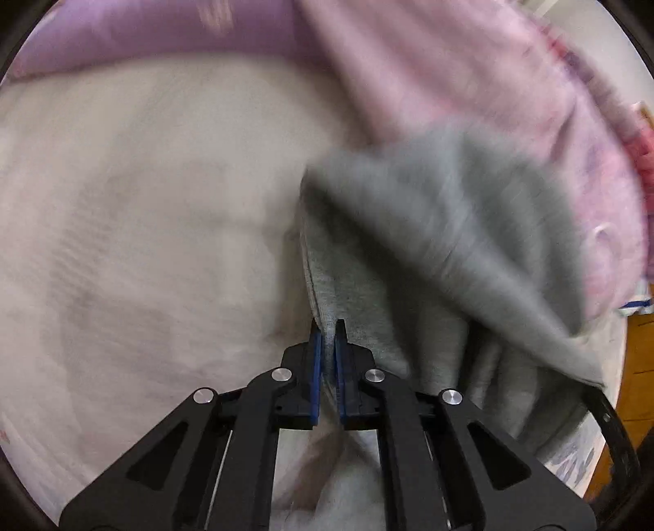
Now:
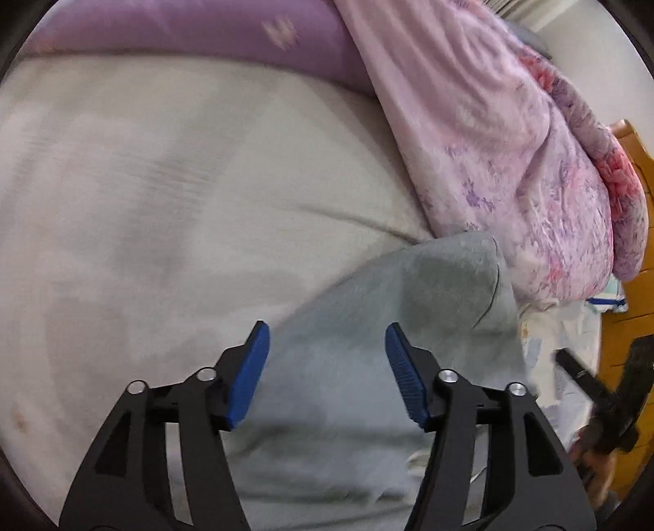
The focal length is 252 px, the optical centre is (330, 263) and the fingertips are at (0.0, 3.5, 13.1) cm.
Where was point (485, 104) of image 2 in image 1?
[488, 67]
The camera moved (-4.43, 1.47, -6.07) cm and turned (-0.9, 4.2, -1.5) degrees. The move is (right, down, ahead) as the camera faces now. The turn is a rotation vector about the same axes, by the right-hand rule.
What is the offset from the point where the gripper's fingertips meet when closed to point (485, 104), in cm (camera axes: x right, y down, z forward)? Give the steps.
Same point in image 1: (488, 67)
Lens distortion: too large to triangulate
Estimated depth ≈ 18.8 cm
Right of the camera ≈ 16.5 cm
Down from the camera ≈ -16.7 cm
From the fingertips = (right, down, depth) − fingertips = (16.5, -16.7, 18.8) − (0.0, 3.5, 13.1) = (16.5, -20.2, 5.7) cm
If I closed now, would that point be between the fingertips? no
